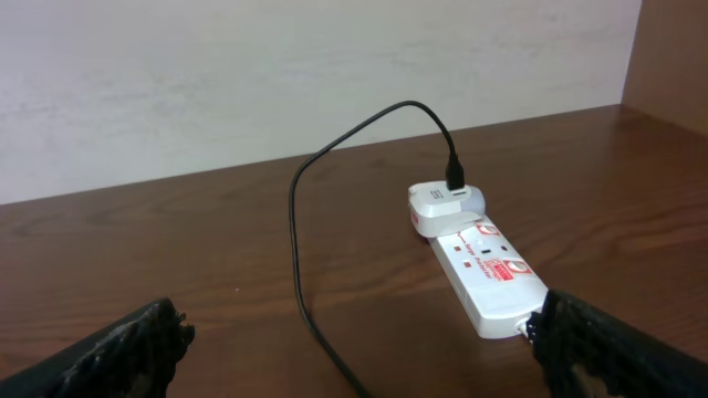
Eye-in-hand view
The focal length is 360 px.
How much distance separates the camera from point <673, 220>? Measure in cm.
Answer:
The estimated depth of point <673, 220> from the camera is 36.7 centimetres.
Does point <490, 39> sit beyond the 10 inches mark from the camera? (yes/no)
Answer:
Yes
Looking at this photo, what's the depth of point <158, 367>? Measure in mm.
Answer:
Point <158, 367> appears at a camera distance of 80 millimetres.
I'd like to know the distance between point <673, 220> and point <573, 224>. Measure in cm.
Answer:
Point <573, 224> lies at a distance from point <673, 220> of about 9.7 centimetres.
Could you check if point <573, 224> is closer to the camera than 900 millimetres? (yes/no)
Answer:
Yes
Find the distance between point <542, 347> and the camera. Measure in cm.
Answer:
From the viewpoint of this photo, point <542, 347> is 9.1 centimetres away.
